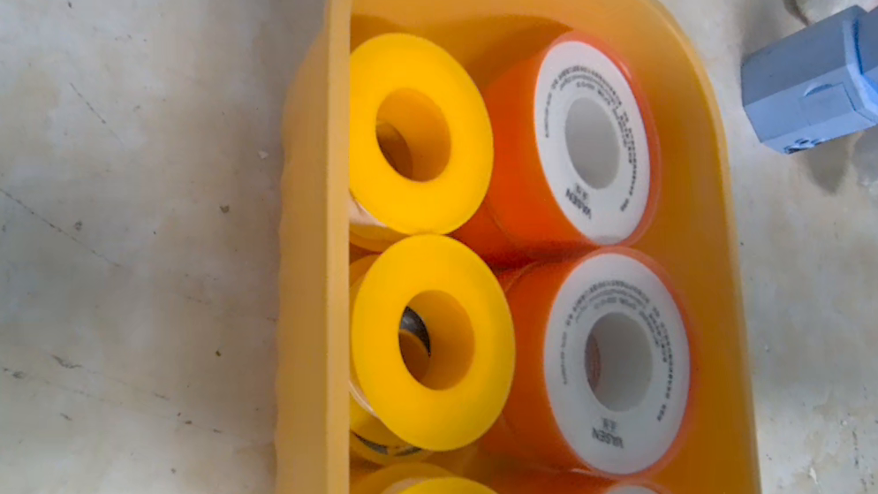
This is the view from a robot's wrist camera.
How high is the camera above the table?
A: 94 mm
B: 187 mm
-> B: 187 mm
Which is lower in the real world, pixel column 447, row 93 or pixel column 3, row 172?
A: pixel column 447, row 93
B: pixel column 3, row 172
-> B: pixel column 3, row 172
